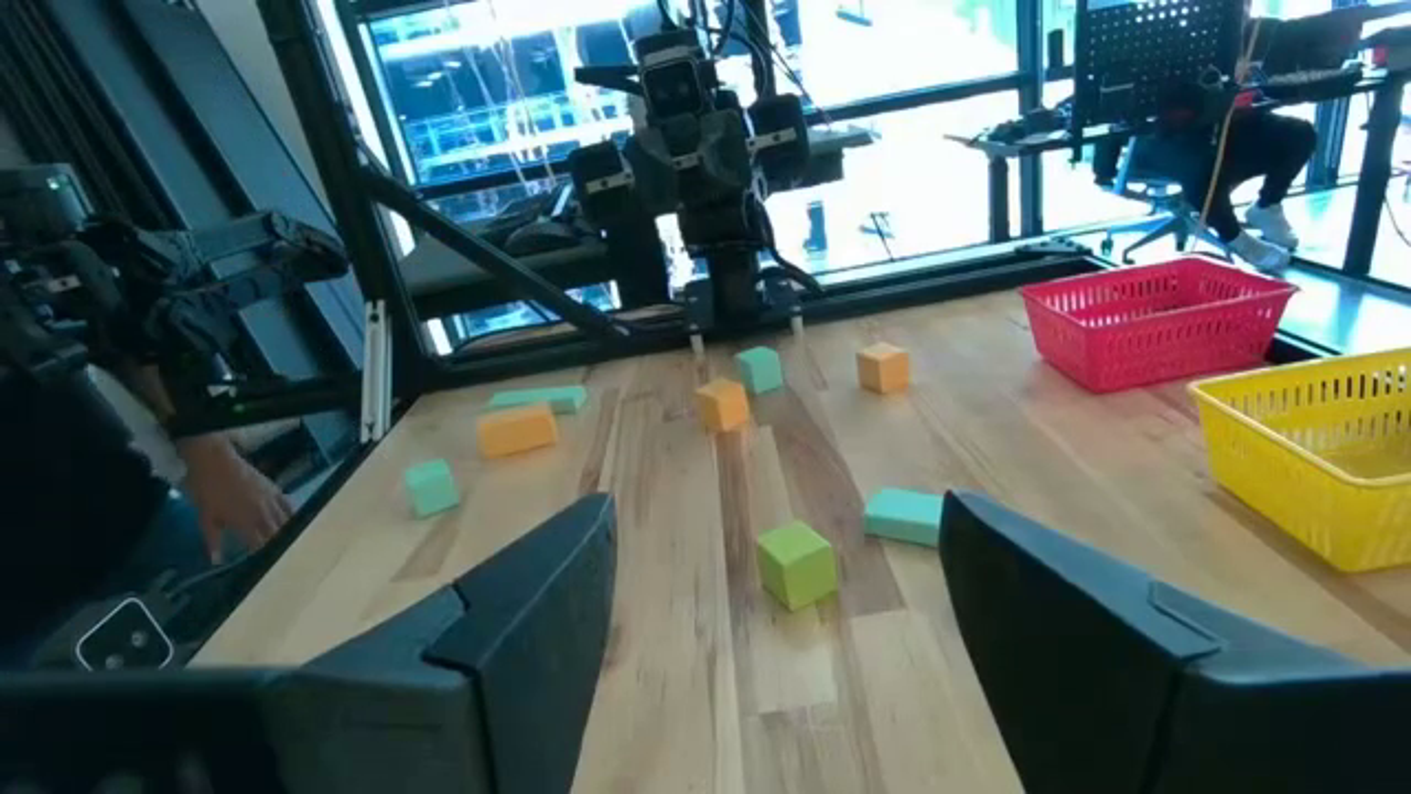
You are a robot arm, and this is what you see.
Is the green cube seen at (796,552)'s width bigger than 2 inches?
Answer: no
How much distance separates the camera from the yellow bin?
Answer: As far as I can tell, the yellow bin is 15.5 inches from the camera.
How far is the green block seen at (905,510) from the green cube seen at (796,552)?
Answer: The distance of the green block seen at (905,510) from the green cube seen at (796,552) is about 3.1 inches.
